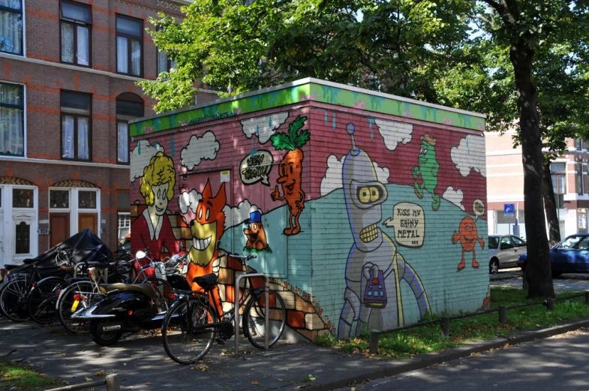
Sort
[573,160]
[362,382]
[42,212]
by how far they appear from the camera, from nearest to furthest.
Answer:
1. [362,382]
2. [42,212]
3. [573,160]

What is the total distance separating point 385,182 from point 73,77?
17.0 meters

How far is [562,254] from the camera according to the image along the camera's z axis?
21.1 m

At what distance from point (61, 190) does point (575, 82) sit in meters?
19.4

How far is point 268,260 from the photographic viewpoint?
948 centimetres

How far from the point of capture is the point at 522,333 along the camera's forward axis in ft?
32.2

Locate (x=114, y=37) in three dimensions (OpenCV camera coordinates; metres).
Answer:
(-7.43, -6.50, 24.58)

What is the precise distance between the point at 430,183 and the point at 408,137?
3.33 feet

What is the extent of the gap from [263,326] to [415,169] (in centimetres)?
391

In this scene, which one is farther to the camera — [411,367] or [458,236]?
[458,236]

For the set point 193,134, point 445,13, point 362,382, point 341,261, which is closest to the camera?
point 362,382

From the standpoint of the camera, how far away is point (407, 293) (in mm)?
10180

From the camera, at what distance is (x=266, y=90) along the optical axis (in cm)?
959

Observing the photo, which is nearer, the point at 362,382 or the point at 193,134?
the point at 362,382

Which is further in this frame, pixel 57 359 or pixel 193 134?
pixel 193 134

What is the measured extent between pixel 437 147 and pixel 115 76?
1708cm

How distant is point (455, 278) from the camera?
1123 cm

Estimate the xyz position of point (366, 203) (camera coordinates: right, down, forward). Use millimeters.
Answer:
(1180, 135, 9758)

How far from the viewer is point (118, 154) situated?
24531 mm

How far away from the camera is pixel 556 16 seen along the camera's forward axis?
42.9 feet

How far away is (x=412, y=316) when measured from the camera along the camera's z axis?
1024 centimetres

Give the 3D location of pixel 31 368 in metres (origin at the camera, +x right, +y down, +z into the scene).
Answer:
(-3.27, 2.16, 7.41)

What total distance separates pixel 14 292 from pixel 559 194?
64.6 feet
